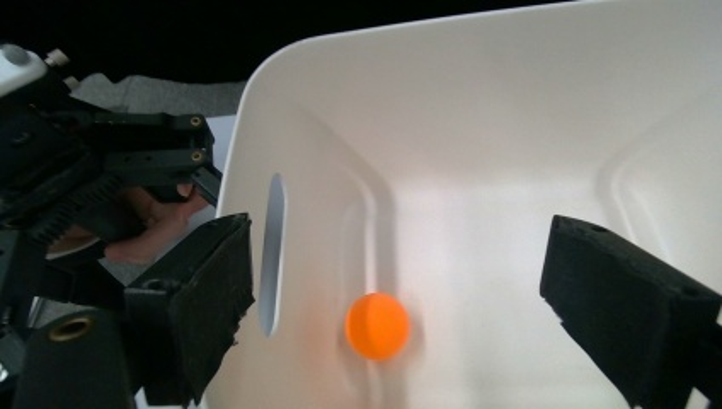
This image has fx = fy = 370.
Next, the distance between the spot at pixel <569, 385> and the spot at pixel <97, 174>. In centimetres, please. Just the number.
29

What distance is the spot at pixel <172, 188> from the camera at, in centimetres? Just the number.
21

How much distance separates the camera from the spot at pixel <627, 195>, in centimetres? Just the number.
27

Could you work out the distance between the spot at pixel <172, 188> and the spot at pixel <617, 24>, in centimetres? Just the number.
25

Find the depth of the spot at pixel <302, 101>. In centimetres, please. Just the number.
20

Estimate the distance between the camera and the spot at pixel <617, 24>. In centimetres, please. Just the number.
18

